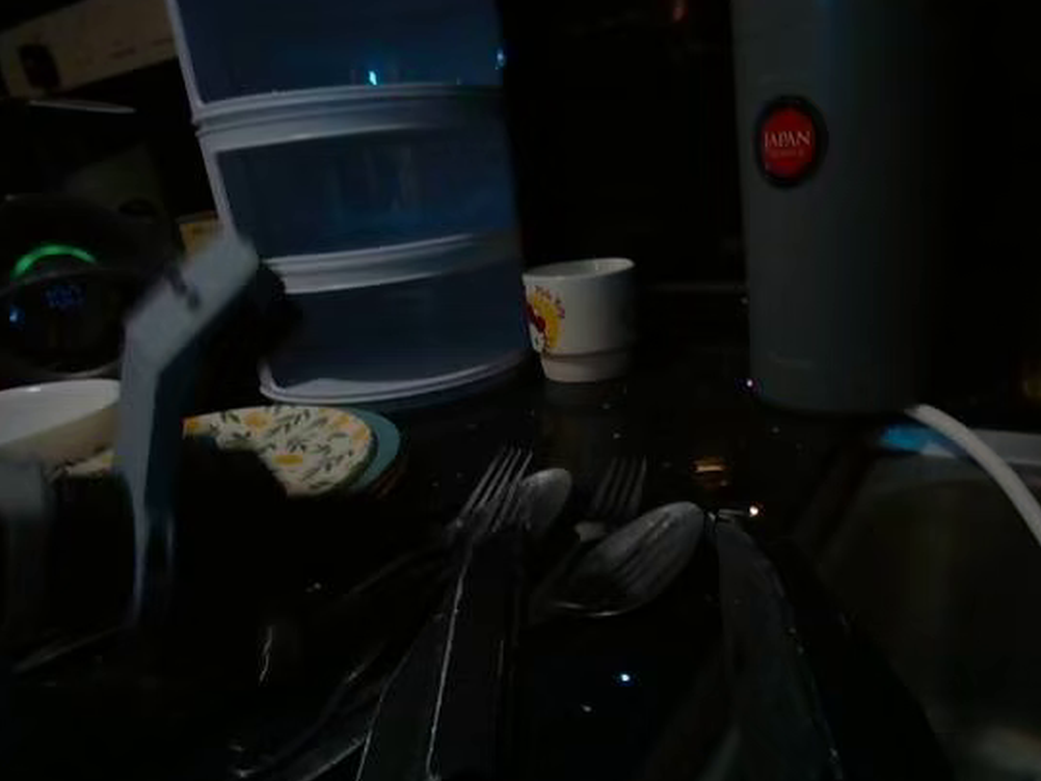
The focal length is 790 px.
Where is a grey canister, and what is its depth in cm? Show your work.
Pixel: (831, 58)
Edge pixels: (743, 197), (928, 190)
Span in the image = sqrt((928 - 743)^2 + (197 - 190)^2) = 185 px
True span ≈ 10.0 cm
Depth = focal length * true span / span in the image = 790 * 10.0 / 185 = 42.7 cm
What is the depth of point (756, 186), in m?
0.46
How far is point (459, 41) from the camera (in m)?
0.60
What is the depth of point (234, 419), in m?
0.51
